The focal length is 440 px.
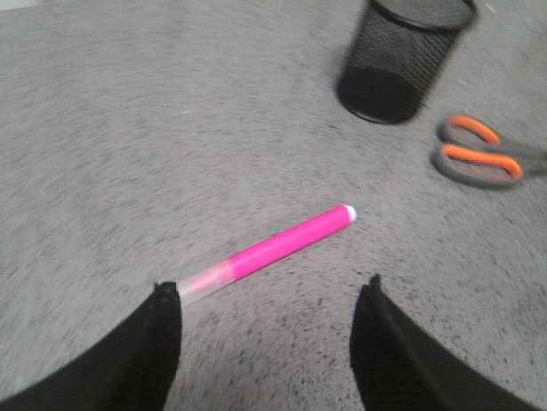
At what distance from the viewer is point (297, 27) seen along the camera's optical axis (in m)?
0.46

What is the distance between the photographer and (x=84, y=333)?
247 mm

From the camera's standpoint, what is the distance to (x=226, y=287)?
274 mm

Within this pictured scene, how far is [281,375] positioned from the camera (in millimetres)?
247

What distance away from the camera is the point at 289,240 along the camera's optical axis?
0.28 meters

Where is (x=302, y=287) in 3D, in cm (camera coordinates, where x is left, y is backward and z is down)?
(-1.9, -28.0, 5.2)

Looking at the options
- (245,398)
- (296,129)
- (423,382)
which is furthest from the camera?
(296,129)

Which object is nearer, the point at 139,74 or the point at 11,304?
the point at 11,304

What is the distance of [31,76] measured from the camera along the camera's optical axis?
364 millimetres

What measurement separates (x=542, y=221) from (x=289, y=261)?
0.20 m

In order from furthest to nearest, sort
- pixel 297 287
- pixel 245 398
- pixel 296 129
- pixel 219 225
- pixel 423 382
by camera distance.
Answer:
pixel 296 129
pixel 219 225
pixel 297 287
pixel 245 398
pixel 423 382

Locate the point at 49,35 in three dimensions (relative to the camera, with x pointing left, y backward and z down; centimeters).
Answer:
(20.6, -40.1, -15.7)

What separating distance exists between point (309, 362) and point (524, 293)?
15.3 cm

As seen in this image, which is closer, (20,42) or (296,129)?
(296,129)

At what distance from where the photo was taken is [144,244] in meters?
0.28

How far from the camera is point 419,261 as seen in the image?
300 millimetres

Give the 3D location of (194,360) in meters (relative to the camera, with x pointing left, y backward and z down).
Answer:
(0.044, -0.246, 0.085)

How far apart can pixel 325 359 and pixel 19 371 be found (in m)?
0.16

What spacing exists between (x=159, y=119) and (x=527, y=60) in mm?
388

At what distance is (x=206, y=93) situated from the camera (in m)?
0.38

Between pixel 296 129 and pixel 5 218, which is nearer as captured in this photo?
pixel 5 218

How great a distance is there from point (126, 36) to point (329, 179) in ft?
0.80

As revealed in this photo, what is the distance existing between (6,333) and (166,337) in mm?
197
